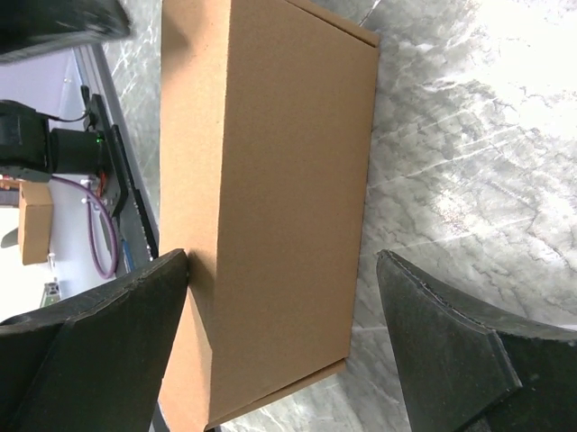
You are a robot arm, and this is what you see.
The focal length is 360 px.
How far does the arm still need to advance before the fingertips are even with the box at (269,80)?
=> 44 millimetres
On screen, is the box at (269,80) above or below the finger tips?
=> above
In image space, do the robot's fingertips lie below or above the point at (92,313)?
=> above
